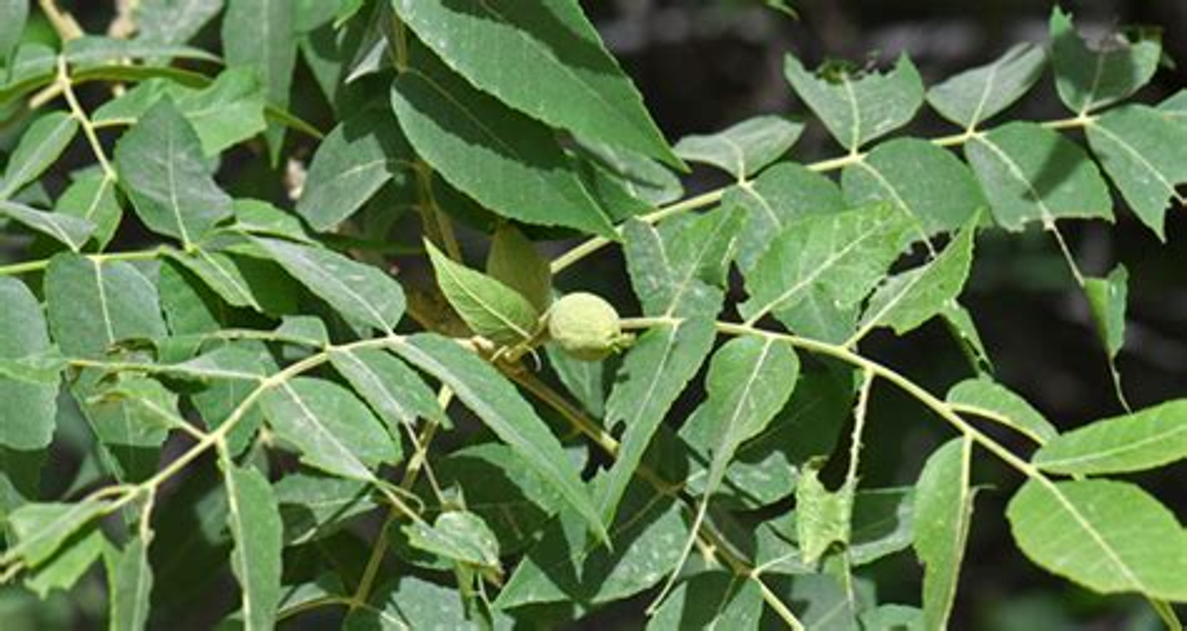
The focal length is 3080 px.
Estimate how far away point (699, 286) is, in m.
0.791
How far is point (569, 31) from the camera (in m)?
0.780
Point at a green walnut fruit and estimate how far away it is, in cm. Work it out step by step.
Location: (587, 326)
Edges: (552, 309), (624, 346)
Size in pixels = √((624 − 552)² + (346 − 309)²) = 81 px
Actual size ≈ 2.1 cm
Depth = focal length × actual size ÷ size in pixels = 3080 × 2.1 ÷ 81 = 79.9 cm
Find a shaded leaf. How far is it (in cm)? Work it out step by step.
Location: (169, 176)
Edges: (143, 116), (199, 239)
Size in pixels = √((199 − 143)² + (239 − 116)²) = 135 px
Actual size ≈ 3.6 cm
Depth = focal length × actual size ÷ size in pixels = 3080 × 3.6 ÷ 135 = 82.1 cm
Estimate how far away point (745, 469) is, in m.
0.815
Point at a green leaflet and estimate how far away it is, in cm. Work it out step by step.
Location: (669, 344)
Edges: (607, 519), (702, 216)
Size in pixels = √((702 − 607)² + (519 − 216)²) = 318 px
Actual size ≈ 8.1 cm
Depth = focal length × actual size ÷ size in pixels = 3080 × 8.1 ÷ 318 = 78.5 cm
